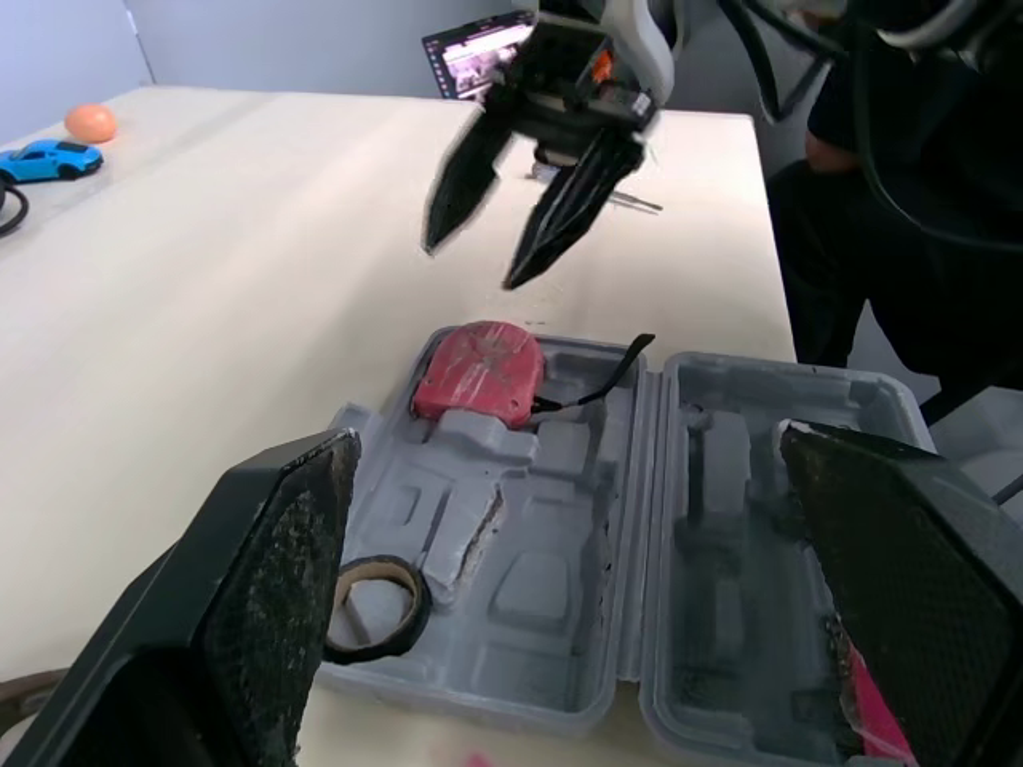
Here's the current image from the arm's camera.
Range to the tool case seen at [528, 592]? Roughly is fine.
24 cm
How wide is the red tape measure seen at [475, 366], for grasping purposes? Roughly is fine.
6 cm
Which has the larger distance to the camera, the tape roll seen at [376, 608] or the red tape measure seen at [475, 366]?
The red tape measure
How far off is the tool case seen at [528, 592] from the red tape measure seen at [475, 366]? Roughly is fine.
13 cm
